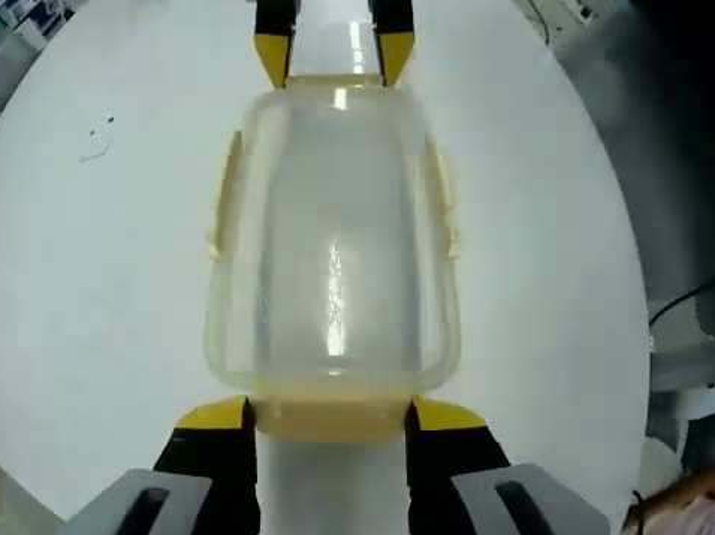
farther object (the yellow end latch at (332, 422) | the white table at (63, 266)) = the white table
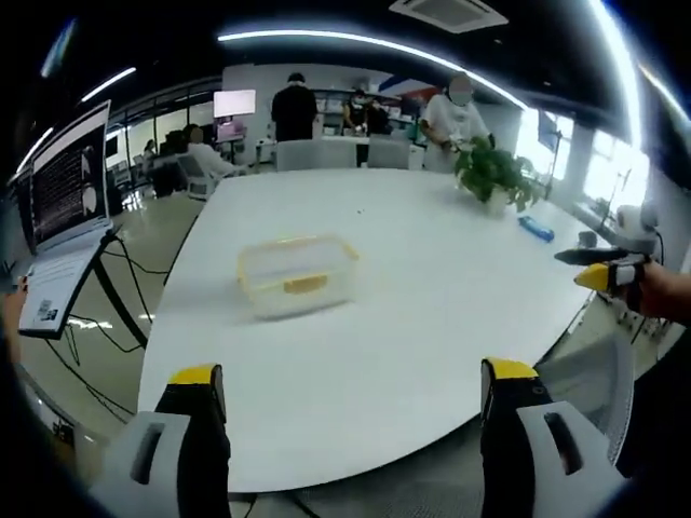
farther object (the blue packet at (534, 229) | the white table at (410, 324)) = the blue packet
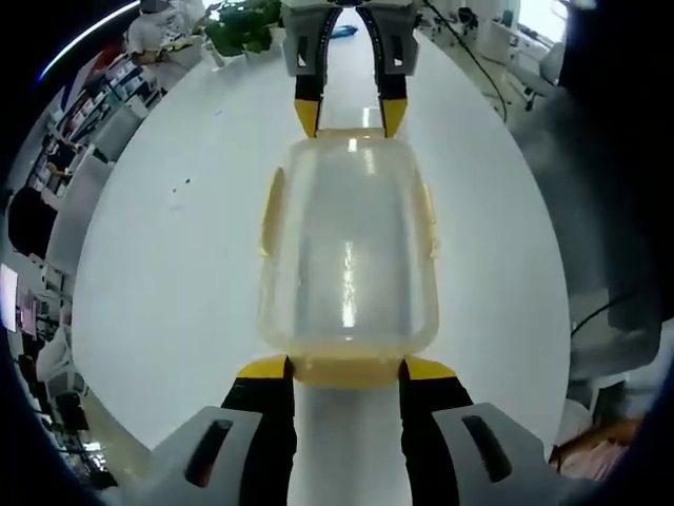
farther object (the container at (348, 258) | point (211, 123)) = point (211, 123)
